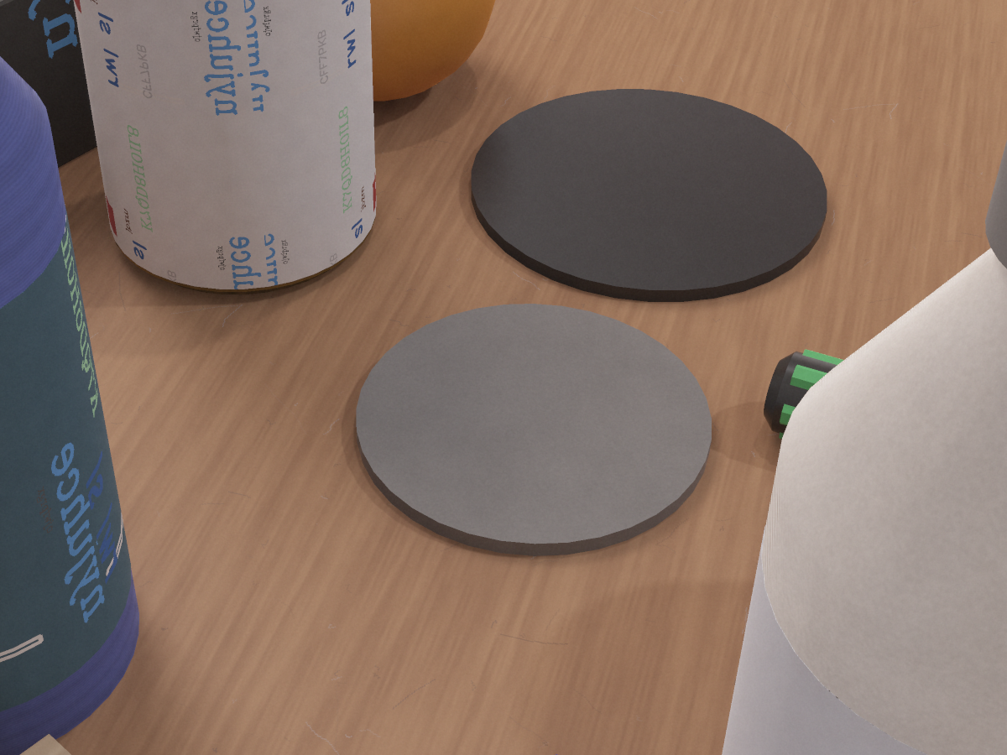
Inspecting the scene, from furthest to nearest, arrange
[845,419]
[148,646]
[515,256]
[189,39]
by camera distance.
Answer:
1. [515,256]
2. [189,39]
3. [148,646]
4. [845,419]

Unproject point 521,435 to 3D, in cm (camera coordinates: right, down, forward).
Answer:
(0.4, 1.4, 39.1)

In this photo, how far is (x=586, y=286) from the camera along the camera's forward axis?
440 mm

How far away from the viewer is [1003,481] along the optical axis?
18.6 cm

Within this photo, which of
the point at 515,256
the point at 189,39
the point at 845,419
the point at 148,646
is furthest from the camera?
the point at 515,256

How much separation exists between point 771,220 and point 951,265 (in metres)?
0.051

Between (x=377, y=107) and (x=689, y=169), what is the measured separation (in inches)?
3.99

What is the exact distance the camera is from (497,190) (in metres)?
0.469

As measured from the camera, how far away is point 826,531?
202 mm

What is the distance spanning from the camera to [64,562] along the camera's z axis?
0.303 meters

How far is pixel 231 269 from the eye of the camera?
425mm

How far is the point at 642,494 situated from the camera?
0.377 m

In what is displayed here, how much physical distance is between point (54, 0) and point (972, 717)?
0.345 metres

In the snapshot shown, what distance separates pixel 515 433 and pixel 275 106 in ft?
0.325

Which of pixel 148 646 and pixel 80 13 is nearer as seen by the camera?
pixel 148 646

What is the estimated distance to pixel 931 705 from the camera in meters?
0.197

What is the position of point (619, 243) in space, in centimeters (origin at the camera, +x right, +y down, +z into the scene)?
(3.2, -3.7, 45.1)

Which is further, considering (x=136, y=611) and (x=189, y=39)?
(x=189, y=39)

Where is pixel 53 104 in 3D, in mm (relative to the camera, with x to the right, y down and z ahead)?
(-129, -78, 466)

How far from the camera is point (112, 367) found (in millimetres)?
412

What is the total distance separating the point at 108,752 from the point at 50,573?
0.148 feet

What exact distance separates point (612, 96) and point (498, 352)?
5.16 inches
